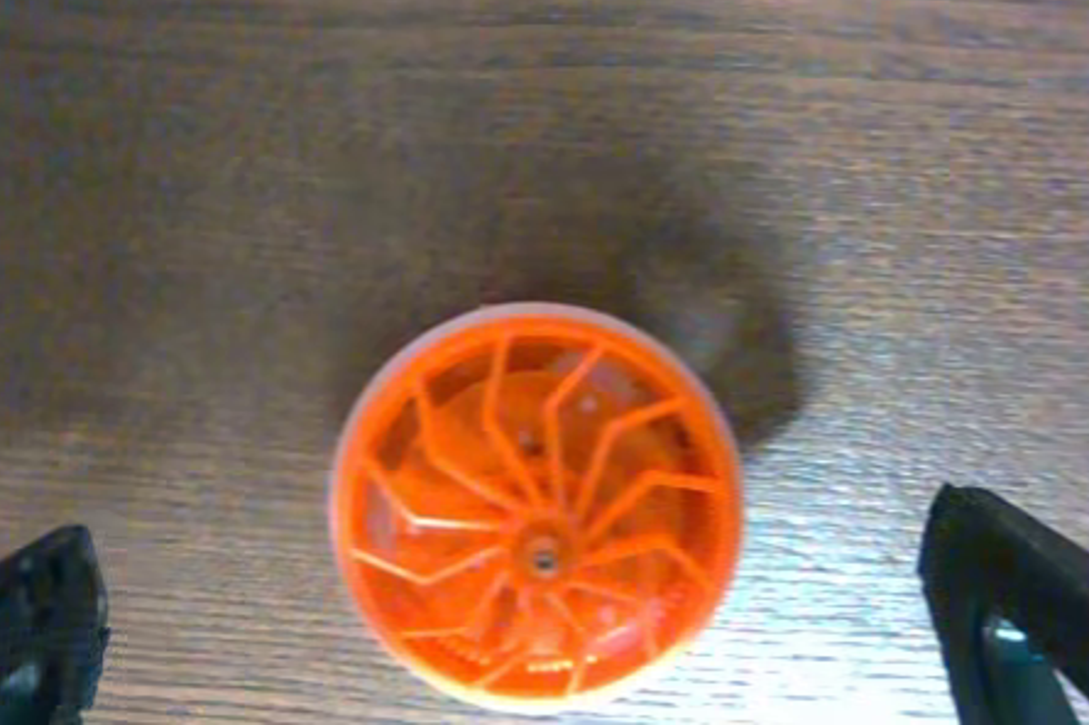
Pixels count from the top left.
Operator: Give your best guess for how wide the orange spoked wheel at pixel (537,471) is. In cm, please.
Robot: I'd say 5.1 cm.
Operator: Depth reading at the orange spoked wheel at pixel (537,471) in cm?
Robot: Approximately 9.8 cm.
